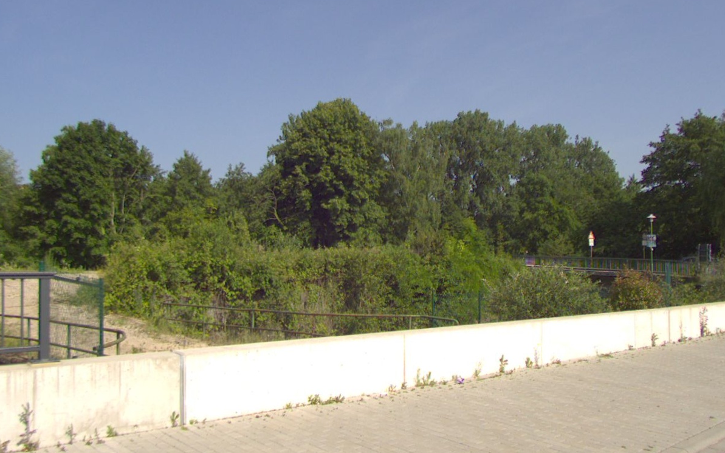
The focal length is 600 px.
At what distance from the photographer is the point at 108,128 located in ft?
170

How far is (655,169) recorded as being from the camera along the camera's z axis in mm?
63555

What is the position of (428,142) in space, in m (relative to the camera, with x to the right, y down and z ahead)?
(7.03, -8.74, 66.60)

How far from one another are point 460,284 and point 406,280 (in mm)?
5426

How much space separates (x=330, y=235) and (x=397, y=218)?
7.16 meters

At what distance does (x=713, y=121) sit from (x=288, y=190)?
3976cm

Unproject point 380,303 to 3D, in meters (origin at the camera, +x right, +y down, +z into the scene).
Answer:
(0.69, 2.96, 24.10)

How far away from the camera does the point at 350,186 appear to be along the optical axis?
203 ft

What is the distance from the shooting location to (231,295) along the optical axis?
20745 mm

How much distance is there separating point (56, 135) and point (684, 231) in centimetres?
5781

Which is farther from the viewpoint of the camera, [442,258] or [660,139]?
[660,139]

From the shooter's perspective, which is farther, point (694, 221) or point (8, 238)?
point (694, 221)

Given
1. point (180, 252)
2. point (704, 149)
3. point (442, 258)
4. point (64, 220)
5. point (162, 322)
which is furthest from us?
point (704, 149)

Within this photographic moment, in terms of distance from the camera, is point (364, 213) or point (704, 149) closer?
point (704, 149)

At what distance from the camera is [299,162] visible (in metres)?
61.1

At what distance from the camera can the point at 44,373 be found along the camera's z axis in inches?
420

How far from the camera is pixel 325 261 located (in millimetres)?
25043

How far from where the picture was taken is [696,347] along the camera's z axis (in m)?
10.3

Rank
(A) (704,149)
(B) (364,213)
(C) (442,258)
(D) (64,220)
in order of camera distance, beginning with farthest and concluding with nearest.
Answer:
(B) (364,213) > (A) (704,149) > (D) (64,220) > (C) (442,258)

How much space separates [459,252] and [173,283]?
20.0m

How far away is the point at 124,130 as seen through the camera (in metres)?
53.0

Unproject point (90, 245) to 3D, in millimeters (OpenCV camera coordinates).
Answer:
(-22434, 1541, 48379)

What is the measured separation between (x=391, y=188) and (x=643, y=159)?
26959mm
